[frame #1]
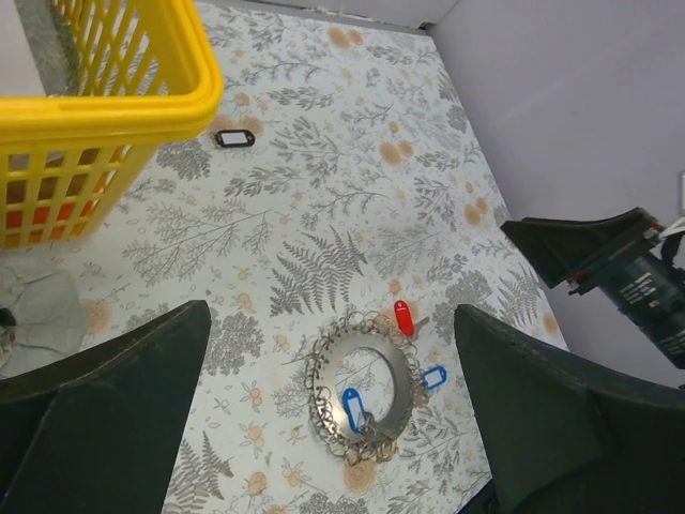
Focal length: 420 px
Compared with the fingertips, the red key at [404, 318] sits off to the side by 9.1 cm to the right.
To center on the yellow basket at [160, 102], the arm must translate left.
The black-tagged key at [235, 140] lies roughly 39.0 cm from the fingertips.
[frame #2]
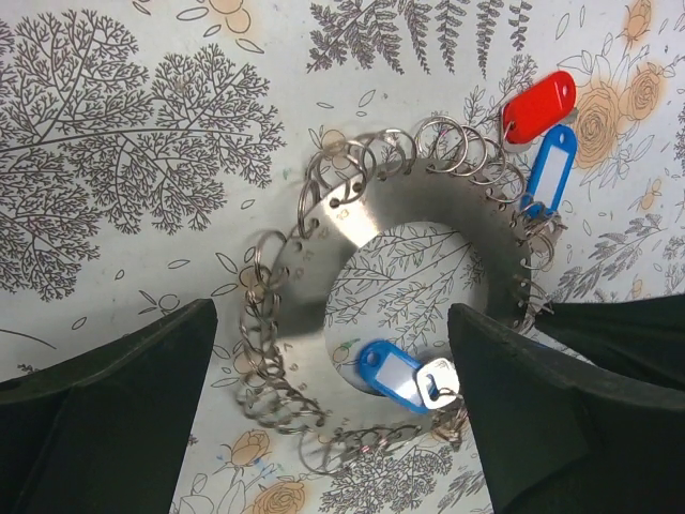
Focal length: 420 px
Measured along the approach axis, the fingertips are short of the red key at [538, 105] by 9.9 cm.
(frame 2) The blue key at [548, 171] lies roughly 14.2 cm from the fingertips.
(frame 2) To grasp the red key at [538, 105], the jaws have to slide right.
